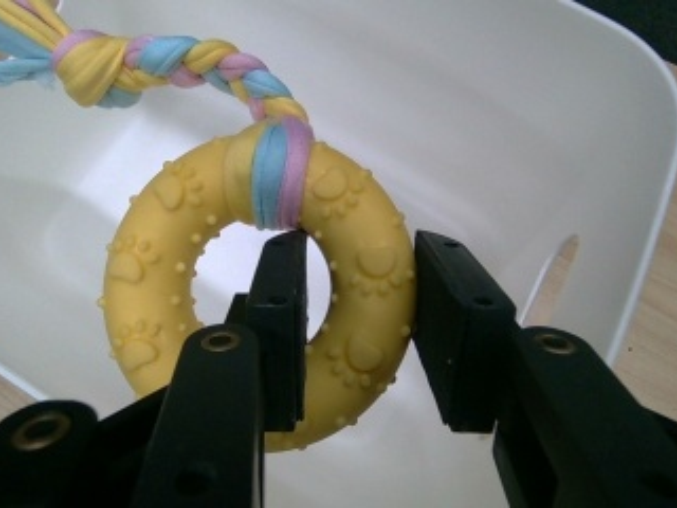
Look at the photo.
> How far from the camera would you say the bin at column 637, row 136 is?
Roughly 154 millimetres.
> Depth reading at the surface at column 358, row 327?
Roughly 93 millimetres.
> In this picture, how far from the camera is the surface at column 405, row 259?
Roughly 95 millimetres.
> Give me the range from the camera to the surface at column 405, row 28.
Roughly 205 millimetres.
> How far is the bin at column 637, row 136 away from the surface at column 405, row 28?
Roughly 105 millimetres.
